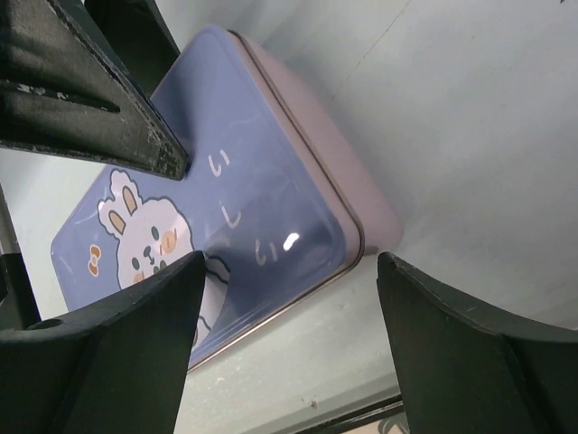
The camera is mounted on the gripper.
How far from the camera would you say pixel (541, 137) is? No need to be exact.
Roughly 14 centimeters
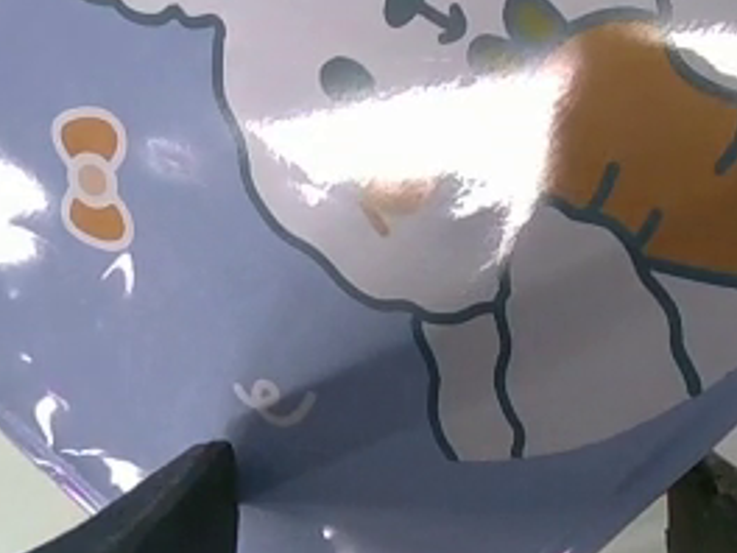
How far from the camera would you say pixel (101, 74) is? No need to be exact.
Roughly 14 centimeters
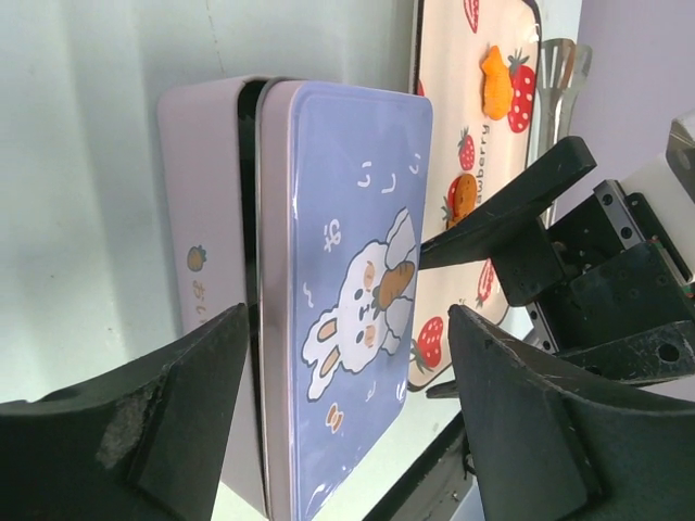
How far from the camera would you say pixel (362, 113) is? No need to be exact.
Roughly 16 centimeters
